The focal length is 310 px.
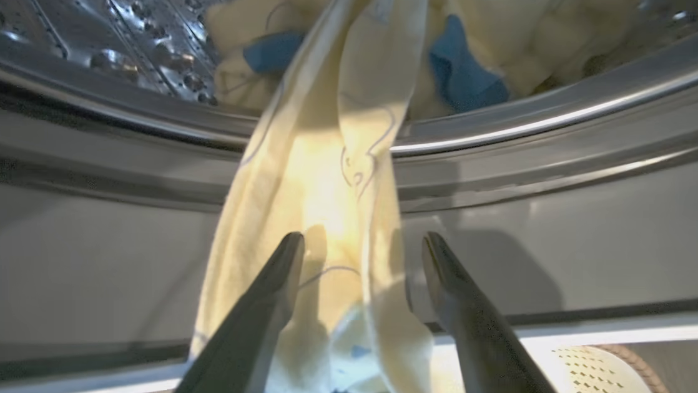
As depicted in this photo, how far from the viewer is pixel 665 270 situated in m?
0.099

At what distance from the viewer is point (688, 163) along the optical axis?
0.106 meters

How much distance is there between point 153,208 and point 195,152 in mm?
31

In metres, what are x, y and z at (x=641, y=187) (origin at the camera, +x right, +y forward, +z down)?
(0.118, 0.113, -0.004)

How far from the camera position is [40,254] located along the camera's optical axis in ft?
0.305

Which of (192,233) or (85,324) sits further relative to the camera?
(192,233)

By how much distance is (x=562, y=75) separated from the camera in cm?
17.2

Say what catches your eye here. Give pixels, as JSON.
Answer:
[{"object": "steel drum", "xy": [92, 30]}, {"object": "clothes", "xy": [466, 74]}]

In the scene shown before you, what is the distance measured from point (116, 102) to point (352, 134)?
95 millimetres

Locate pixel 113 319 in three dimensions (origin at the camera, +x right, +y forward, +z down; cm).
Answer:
(-7.5, 9.9, 4.0)

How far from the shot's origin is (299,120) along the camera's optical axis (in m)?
0.129

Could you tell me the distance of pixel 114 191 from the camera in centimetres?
11.5

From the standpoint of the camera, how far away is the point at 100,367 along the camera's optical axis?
0.306ft

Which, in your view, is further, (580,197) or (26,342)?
(580,197)

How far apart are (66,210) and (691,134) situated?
227mm

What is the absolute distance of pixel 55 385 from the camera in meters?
0.086

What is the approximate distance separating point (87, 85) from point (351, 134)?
103 millimetres
